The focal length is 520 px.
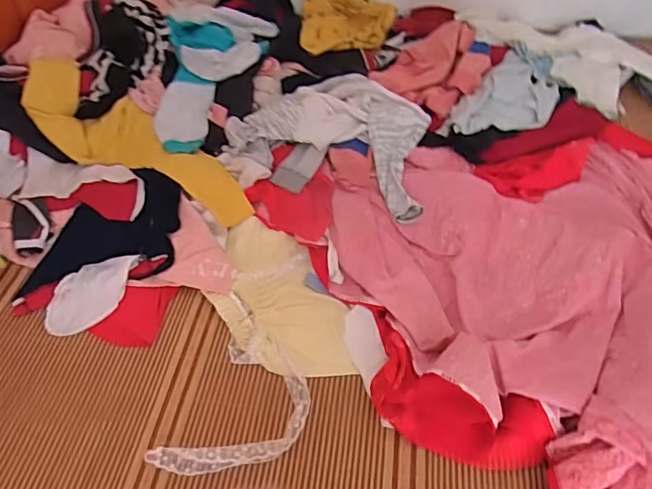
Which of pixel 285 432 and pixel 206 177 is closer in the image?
pixel 285 432

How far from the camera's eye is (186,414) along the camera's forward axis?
848 mm

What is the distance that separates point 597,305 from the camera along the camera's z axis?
96.3 cm

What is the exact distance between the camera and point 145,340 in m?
0.934

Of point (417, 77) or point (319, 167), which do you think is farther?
point (417, 77)

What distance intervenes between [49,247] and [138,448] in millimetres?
470

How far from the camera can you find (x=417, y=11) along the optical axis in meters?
1.647

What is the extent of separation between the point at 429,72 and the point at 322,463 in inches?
38.16

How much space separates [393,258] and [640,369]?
0.443 meters

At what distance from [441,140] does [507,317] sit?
48.2 cm

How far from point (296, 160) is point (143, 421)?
615 millimetres

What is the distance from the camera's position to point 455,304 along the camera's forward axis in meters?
0.953

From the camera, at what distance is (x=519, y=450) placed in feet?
2.562

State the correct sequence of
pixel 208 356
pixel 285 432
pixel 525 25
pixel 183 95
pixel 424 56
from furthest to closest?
pixel 525 25 → pixel 424 56 → pixel 183 95 → pixel 208 356 → pixel 285 432

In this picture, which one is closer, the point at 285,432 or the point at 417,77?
the point at 285,432

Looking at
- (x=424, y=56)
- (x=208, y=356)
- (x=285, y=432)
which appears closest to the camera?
(x=285, y=432)

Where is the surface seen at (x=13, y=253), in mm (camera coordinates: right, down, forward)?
(-620, 17, 1022)

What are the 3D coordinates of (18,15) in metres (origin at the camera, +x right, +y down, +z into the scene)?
(-0.771, -0.575, 1.290)

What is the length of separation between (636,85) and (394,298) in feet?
3.649

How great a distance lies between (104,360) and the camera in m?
0.907

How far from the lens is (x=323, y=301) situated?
38.33 inches

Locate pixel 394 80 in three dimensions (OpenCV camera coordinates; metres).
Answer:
(0.173, -0.411, 1.292)

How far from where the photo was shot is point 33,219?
3.484 ft
